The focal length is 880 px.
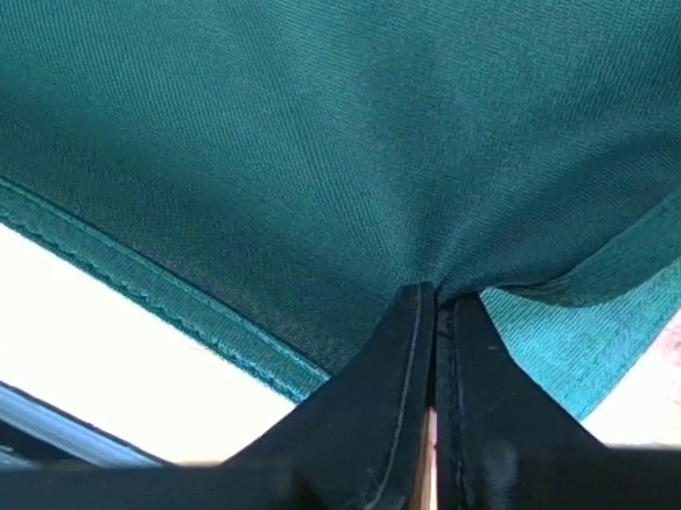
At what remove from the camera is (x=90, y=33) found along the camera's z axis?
18.5 centimetres

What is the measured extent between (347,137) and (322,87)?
11mm

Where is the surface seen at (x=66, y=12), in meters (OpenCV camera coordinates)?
(-0.056, -0.050, 0.184)

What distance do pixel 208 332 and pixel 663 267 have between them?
115 millimetres

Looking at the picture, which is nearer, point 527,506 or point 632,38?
point 527,506

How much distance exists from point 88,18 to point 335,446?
5.16 inches

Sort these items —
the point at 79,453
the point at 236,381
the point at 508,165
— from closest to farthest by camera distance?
the point at 508,165 < the point at 236,381 < the point at 79,453

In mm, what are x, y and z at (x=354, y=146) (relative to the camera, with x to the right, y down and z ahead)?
(3, -21, 171)

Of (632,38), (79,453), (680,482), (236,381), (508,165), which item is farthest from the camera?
(79,453)

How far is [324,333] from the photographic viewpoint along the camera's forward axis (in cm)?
21.1

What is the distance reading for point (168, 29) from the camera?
0.176 metres

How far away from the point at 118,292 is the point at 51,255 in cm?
1.9

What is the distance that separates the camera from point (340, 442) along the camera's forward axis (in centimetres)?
8.2

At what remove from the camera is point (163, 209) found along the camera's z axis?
8.23 inches

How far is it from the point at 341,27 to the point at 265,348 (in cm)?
9.4

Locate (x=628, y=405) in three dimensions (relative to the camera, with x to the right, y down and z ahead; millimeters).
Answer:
(59, 31, 177)

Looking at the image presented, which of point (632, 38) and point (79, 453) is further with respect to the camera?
point (79, 453)

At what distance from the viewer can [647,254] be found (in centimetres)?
15.1

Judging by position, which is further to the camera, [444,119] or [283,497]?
[444,119]

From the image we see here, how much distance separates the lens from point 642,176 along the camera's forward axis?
14.5 centimetres

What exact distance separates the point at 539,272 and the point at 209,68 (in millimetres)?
76

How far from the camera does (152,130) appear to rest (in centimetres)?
19.5

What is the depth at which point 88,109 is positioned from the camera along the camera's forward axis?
0.199 m
